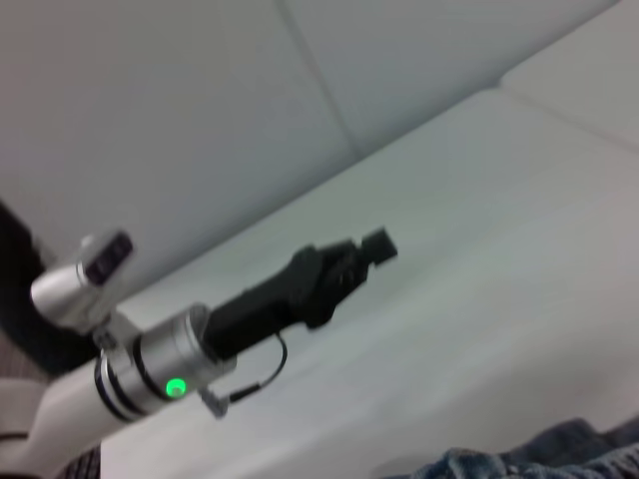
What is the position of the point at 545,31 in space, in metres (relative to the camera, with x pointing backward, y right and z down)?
(-0.810, 0.291, -0.278)

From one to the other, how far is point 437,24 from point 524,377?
49.0cm

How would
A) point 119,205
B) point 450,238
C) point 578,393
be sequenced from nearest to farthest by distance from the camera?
1. point 578,393
2. point 450,238
3. point 119,205

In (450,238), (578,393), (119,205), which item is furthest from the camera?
(119,205)

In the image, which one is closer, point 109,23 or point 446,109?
point 109,23

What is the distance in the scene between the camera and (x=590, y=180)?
0.574m

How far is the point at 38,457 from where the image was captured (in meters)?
0.410

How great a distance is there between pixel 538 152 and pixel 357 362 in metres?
0.303

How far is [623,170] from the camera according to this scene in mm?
563

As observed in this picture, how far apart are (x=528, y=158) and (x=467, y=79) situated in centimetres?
21.3

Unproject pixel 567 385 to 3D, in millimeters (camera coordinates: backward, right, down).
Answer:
(-427, 169, 102)

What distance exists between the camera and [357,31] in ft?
2.420

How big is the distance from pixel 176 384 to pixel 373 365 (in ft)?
0.593

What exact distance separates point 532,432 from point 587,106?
400 mm

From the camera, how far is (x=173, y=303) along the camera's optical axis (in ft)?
2.431

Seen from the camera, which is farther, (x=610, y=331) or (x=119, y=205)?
(x=119, y=205)

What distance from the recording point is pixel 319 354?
1.844 feet

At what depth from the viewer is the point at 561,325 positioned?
467mm

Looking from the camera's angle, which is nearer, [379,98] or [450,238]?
[450,238]

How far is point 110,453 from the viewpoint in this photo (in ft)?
1.929

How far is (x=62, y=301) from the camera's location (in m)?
0.397

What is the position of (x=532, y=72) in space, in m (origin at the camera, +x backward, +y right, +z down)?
(-0.773, 0.262, -0.214)

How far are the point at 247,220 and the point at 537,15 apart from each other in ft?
1.531
